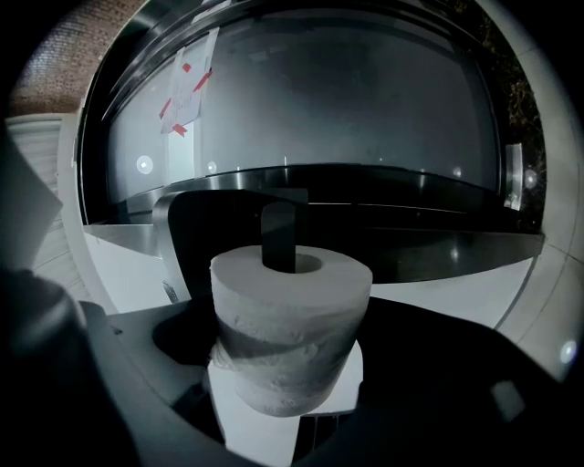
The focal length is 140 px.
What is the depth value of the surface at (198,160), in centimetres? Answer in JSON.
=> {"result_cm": 38.7}
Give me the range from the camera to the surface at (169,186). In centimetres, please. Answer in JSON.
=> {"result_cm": 42.6}
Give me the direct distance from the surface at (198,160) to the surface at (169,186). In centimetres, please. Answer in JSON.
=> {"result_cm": 18.5}
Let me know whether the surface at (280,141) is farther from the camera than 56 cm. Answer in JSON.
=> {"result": false}
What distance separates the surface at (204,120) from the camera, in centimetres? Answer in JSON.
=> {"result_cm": 34.0}
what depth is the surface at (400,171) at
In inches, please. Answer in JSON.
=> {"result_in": 11.5}
